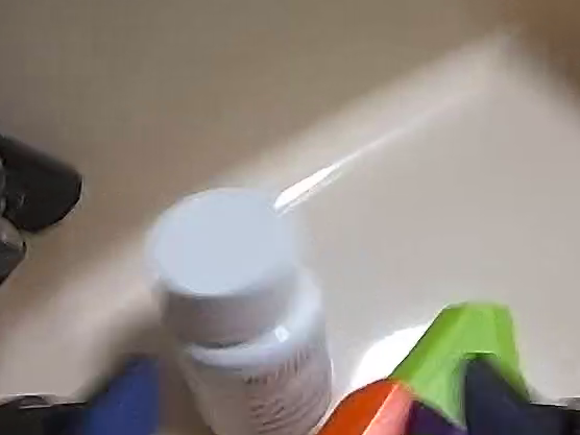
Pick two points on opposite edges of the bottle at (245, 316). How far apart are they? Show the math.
Actual size ≈ 3.3 cm
Endpoints: (178, 342), (318, 290)
Size in the image = √((318 − 178)² + (342 − 290)²) = 149 px
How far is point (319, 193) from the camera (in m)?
0.246
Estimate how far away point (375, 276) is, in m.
0.235
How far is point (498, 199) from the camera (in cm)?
25.3
